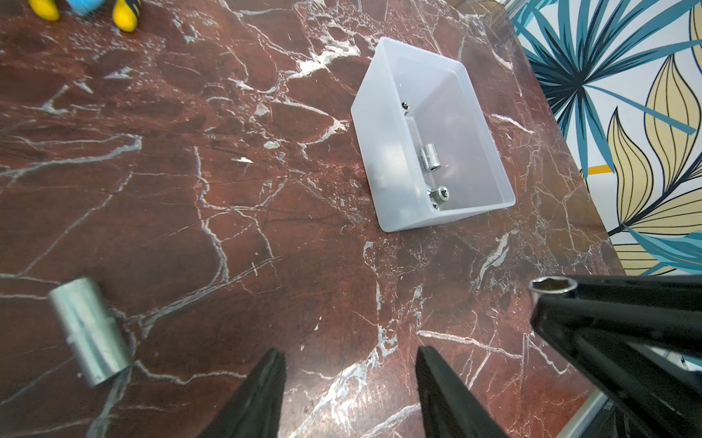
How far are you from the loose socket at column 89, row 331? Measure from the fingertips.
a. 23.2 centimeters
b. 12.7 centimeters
b
